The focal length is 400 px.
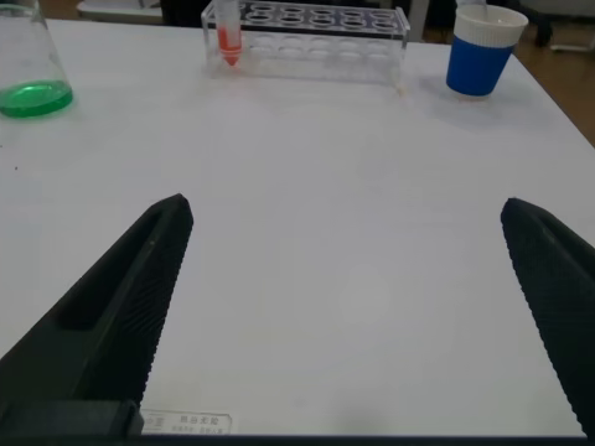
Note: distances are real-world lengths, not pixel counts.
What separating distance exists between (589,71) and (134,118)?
2.865 meters

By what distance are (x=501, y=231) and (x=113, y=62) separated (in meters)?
0.507

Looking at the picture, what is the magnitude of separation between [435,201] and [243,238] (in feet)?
0.556

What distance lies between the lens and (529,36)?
2.807 m

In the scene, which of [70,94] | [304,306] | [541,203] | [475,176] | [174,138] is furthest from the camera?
[70,94]

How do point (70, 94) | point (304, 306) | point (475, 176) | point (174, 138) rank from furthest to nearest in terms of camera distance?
point (70, 94) > point (174, 138) > point (475, 176) > point (304, 306)

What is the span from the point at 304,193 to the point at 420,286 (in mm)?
129

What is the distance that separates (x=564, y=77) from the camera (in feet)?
7.504

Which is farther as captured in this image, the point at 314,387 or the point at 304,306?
the point at 304,306

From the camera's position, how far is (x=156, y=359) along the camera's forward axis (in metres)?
0.239

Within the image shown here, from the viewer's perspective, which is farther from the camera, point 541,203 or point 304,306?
point 541,203

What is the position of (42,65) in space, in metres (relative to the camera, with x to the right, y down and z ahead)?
(-0.251, -0.156, 0.407)

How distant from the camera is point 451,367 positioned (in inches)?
9.33

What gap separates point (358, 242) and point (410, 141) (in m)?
0.161

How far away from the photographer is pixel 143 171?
0.369 meters

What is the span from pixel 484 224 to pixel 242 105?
0.288 m

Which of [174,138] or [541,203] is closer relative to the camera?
[541,203]

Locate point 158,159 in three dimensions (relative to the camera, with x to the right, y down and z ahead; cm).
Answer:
(-13.0, -6.0, 38.3)

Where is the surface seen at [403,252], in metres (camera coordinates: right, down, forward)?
(0.081, 0.022, 0.303)

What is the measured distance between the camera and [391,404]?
22.1 centimetres

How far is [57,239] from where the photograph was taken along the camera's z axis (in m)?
0.306

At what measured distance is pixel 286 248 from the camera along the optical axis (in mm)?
305

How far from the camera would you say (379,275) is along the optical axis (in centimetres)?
28.7
